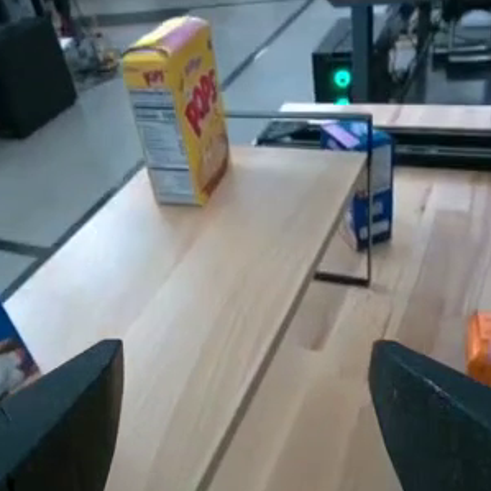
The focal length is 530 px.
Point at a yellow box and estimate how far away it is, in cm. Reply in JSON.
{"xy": [176, 109], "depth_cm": 37.2}
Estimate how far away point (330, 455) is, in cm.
40.1
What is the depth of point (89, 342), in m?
0.328
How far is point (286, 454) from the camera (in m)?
0.409
